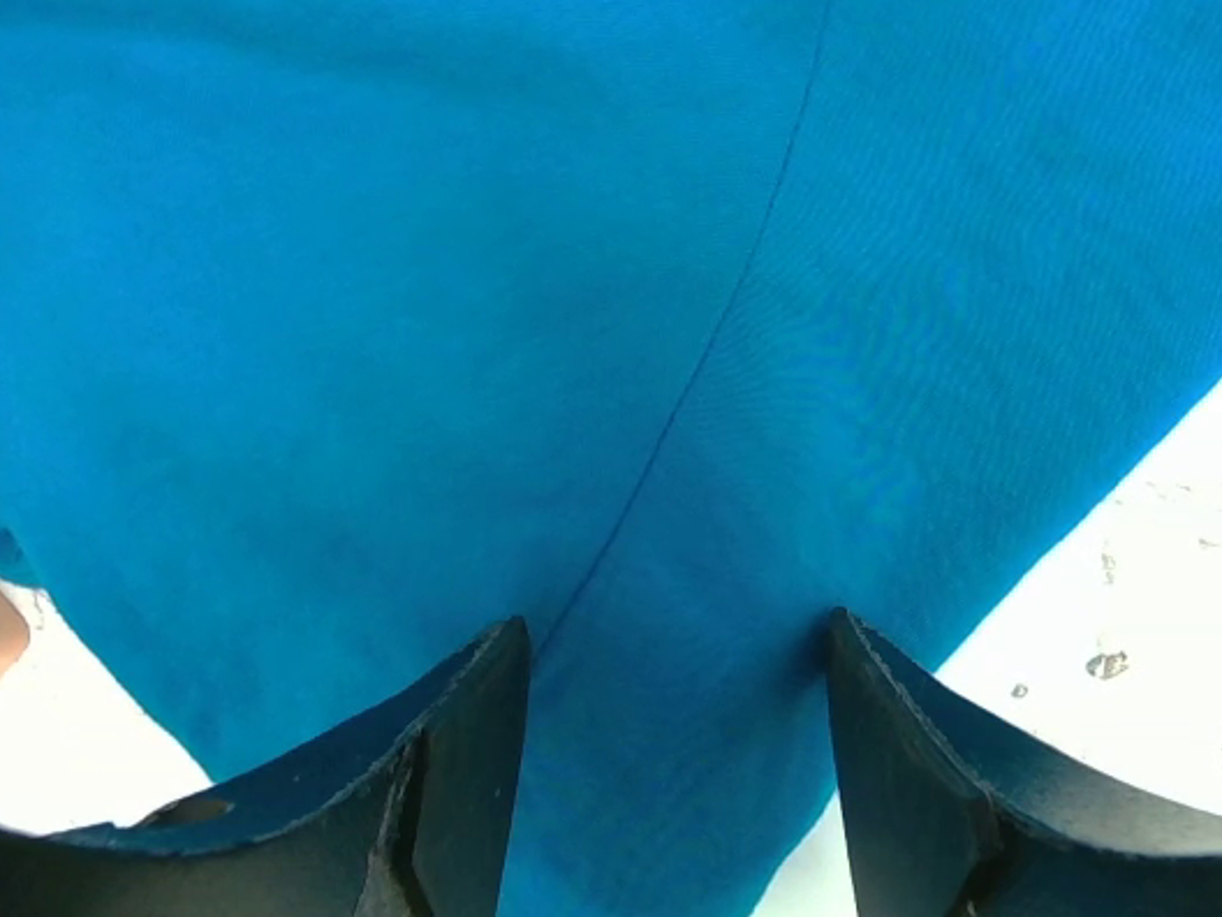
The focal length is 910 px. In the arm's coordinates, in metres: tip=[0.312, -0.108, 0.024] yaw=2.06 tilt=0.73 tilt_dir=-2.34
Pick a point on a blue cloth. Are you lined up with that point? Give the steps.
Blue cloth: pixel (667, 313)
Going straight down, the gripper lands at: (674, 640)
Offset right in the picture ≈ -0.001 m
Offset up in the picture ≈ 0.053 m
Picture right, in the arm's axes = (cos(yaw), sin(yaw)) = (cos(2.06), sin(2.06)) = (-0.470, 0.883)
Picture up, in the arm's axes = (-sin(yaw), cos(yaw)) = (-0.883, -0.470)
Move = offset right · picture right + offset up · picture up = -0.001 · (-0.470, 0.883) + 0.053 · (-0.883, -0.470) = (-0.046, -0.026) m
Goal = tip + move = (0.312, -0.108) + (-0.046, -0.026) = (0.266, -0.134) m
Distance to move = √((-0.046)² + (-0.026)²) = 0.053 m
Lined up (within 0.02 m)? 0.053 ≥ 0.02, so no
